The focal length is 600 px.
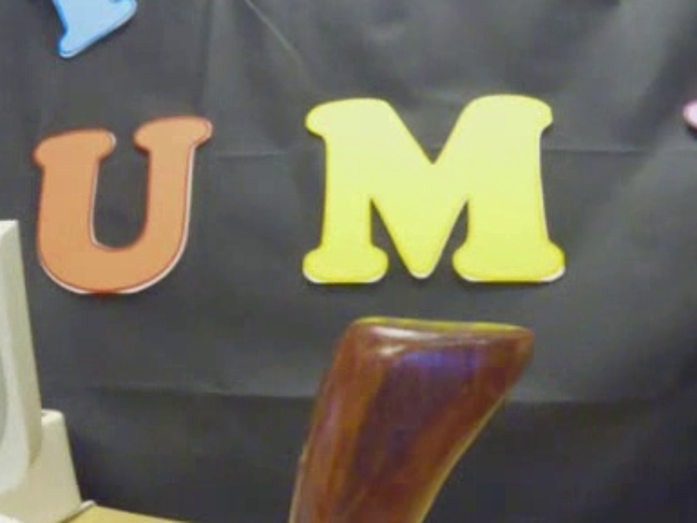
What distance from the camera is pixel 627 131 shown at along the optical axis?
730mm

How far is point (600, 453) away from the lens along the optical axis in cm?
66.7

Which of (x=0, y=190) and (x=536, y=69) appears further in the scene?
(x=0, y=190)

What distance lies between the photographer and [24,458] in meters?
0.341

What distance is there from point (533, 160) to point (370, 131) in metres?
0.230

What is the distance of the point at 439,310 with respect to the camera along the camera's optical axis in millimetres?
743

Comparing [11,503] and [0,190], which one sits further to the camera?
[0,190]

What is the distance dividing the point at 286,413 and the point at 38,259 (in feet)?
1.600

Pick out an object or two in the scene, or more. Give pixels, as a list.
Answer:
- wooden spoon [377,489]

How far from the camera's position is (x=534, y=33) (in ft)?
2.557

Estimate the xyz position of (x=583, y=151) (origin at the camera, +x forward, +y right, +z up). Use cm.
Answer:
(74.1, 32.1, 18.0)

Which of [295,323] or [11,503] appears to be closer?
[11,503]

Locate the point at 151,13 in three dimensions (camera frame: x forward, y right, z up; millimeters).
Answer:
(869, -327, 493)

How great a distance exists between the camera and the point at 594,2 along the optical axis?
764mm

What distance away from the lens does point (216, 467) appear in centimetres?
75.1

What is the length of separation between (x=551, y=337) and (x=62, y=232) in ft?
2.434

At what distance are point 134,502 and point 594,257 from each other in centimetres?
76.4

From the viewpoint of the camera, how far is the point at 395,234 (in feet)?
2.545
